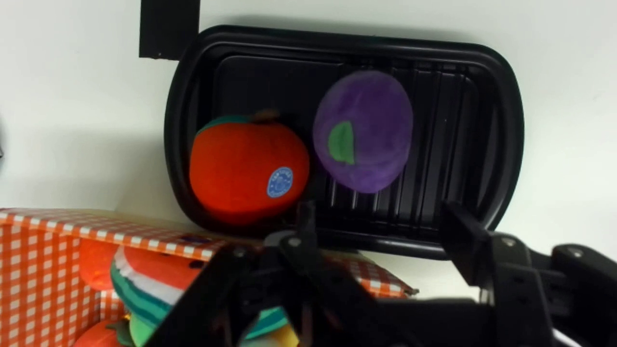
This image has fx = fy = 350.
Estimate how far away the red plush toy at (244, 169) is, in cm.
24.1
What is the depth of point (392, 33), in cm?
27.0
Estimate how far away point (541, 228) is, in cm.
28.0
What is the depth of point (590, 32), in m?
0.256
